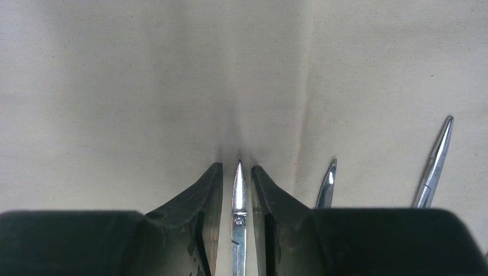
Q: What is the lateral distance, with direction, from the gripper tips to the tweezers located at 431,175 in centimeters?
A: 12 cm right
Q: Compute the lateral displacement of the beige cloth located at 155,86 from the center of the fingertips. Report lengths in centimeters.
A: 4 cm left
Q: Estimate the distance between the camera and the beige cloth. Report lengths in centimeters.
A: Approximately 13 cm
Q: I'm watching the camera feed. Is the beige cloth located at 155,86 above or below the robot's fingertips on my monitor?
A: Above
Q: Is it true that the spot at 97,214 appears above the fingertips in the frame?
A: No
